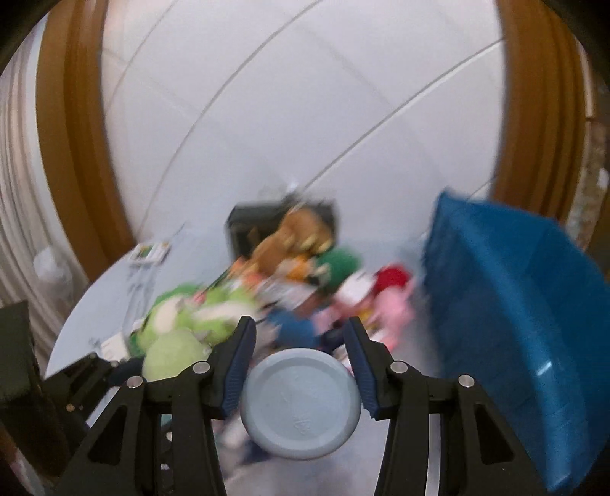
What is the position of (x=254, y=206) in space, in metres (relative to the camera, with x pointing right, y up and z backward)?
(-0.123, 0.143, -0.610)

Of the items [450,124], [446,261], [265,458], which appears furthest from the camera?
[450,124]

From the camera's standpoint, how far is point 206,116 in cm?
59.7

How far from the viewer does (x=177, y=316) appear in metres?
0.271

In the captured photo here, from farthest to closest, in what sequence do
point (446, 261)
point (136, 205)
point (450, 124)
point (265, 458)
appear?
point (136, 205) > point (450, 124) > point (446, 261) > point (265, 458)

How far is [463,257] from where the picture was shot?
31.4 cm

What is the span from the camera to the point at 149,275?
0.655 meters

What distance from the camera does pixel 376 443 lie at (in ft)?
0.955

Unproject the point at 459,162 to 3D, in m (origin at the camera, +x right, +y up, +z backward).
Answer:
(0.536, 0.330, -0.610)

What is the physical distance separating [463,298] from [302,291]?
26.6cm

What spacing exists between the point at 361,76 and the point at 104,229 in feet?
3.581

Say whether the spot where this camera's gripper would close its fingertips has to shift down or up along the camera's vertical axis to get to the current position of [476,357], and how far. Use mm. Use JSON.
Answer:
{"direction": "down", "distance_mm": 99}

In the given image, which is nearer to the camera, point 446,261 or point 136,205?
point 446,261

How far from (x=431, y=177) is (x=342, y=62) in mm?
461

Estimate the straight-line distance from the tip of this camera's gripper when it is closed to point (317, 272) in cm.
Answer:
34.2

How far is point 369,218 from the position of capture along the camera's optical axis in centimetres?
77.3

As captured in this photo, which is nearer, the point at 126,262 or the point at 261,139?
the point at 261,139

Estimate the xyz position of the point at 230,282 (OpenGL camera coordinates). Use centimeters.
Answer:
(-14.0, -4.4, -45.6)

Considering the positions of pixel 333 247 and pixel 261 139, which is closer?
pixel 333 247

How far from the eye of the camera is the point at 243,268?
47.4cm

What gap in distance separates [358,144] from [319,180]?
0.172 metres

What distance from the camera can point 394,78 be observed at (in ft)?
1.608

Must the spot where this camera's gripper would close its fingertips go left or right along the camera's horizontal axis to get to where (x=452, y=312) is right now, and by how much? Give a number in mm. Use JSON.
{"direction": "right", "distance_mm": 265}

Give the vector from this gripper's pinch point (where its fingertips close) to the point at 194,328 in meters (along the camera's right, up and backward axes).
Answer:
(-0.132, -0.047, -0.131)

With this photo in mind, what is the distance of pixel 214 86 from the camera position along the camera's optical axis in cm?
53.6

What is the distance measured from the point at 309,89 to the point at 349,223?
0.462 meters

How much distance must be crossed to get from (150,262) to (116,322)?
255mm
